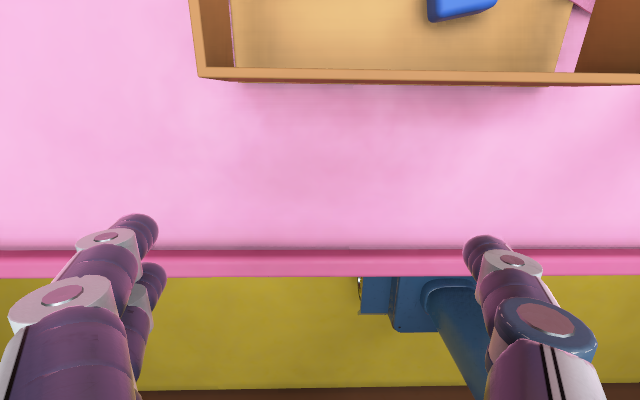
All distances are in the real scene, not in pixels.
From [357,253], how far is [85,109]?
250 millimetres

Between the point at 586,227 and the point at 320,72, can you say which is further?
the point at 586,227

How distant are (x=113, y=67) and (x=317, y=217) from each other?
0.195m

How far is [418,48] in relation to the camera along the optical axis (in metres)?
0.206

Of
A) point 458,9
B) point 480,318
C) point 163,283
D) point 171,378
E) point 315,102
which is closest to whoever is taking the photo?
point 163,283

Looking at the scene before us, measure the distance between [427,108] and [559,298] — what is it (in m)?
1.522

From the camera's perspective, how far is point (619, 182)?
254 mm

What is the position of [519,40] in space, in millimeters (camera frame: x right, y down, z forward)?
(145, -116, 206)

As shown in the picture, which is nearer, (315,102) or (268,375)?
(315,102)

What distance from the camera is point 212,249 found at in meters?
0.267

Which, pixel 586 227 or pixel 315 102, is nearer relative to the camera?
pixel 315 102

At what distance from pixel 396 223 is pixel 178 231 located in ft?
0.656

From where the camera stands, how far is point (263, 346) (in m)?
1.322

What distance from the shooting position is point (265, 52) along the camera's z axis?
8.04 inches

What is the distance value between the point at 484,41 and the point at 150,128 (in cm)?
26.2

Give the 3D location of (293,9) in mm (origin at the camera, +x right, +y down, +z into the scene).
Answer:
(-18, -131, 195)

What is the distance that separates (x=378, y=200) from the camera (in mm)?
254

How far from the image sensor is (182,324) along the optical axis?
4.148 ft

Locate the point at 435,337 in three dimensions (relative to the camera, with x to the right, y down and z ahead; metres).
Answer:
(0.541, 0.644, 1.331)

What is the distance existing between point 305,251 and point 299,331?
3.859 ft

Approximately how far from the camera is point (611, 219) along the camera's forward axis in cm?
26.7

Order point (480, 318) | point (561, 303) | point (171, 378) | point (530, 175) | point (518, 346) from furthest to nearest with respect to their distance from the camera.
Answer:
point (171, 378) → point (561, 303) → point (480, 318) → point (530, 175) → point (518, 346)

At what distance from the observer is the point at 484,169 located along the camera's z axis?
0.807 feet
